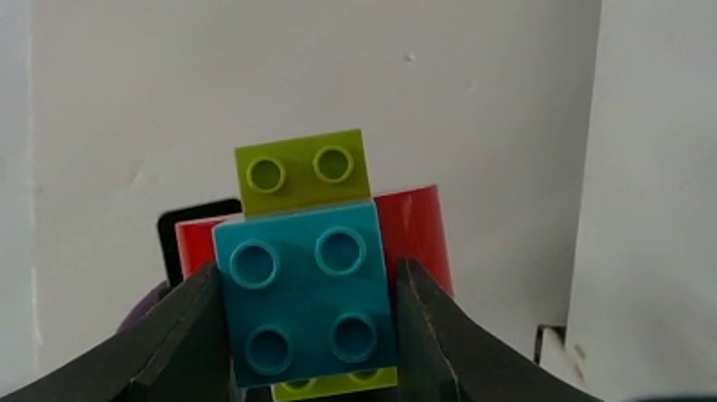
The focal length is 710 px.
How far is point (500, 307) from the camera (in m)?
0.760
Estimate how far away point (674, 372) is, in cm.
44.9
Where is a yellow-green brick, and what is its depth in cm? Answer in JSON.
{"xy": [308, 173], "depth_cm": 16.2}
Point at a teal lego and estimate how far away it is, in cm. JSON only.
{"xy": [304, 273], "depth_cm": 13.3}
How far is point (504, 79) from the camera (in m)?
0.712
